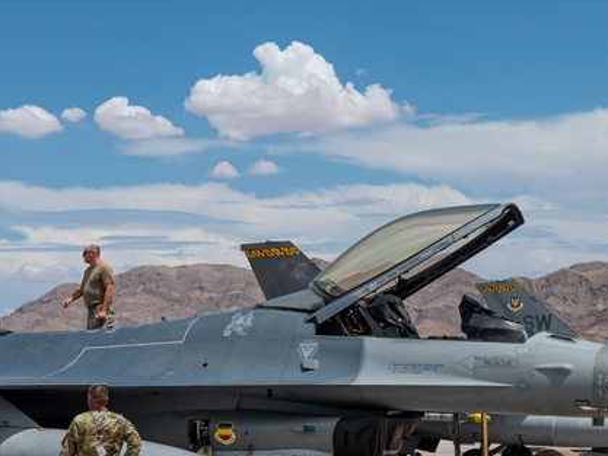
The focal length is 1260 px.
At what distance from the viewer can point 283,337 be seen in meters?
11.3

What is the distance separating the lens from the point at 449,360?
11.0 meters

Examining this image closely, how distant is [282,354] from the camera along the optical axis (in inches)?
440

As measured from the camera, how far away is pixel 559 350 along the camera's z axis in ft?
36.0

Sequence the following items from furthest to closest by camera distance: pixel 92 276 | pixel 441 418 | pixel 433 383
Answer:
pixel 441 418 > pixel 92 276 > pixel 433 383

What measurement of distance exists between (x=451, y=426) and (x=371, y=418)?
6341 millimetres

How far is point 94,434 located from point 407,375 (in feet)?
9.36

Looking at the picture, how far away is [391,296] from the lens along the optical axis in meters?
11.7

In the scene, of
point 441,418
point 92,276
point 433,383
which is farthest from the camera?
point 441,418

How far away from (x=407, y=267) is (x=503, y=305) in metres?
15.5

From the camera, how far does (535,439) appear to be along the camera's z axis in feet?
60.5

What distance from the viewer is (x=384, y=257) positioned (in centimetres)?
1122

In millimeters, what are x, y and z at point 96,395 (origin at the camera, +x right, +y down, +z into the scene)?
(-1637, 1328, 9871)

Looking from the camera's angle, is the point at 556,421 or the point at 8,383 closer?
the point at 8,383

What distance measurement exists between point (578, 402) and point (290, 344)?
8.19 feet

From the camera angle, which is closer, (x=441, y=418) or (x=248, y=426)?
(x=248, y=426)

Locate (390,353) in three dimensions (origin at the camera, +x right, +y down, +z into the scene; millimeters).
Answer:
(747, 1098, 11075)

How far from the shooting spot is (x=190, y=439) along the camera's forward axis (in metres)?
11.3

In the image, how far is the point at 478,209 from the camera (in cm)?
1132

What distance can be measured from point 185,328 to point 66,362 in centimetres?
123

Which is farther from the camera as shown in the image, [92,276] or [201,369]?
[92,276]

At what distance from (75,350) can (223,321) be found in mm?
1536

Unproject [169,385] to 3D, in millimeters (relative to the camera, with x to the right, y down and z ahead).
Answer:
(-1194, 1403, 11154)
